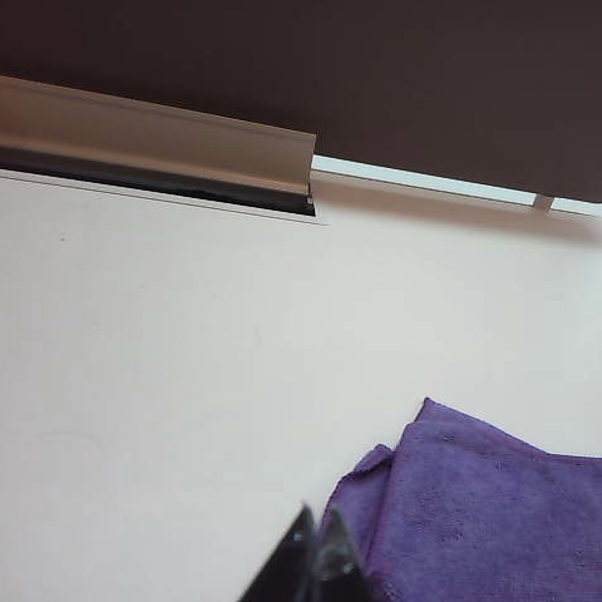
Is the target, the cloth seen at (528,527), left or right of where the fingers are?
Right
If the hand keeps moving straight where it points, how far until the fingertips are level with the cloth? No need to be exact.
0.12 meters
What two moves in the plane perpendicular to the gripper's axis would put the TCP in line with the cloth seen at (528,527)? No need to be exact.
Right 0.08 meters; down 0.15 meters
